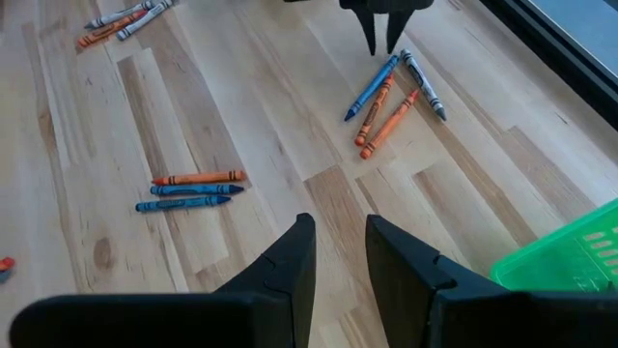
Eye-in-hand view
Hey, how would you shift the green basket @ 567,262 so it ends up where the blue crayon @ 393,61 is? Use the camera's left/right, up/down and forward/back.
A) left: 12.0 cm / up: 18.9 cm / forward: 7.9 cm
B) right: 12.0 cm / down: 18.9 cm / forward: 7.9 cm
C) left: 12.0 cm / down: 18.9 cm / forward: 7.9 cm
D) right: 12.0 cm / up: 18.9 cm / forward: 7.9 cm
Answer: A
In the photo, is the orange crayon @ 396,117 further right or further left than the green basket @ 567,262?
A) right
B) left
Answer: B
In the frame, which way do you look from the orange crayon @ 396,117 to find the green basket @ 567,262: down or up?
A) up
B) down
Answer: B
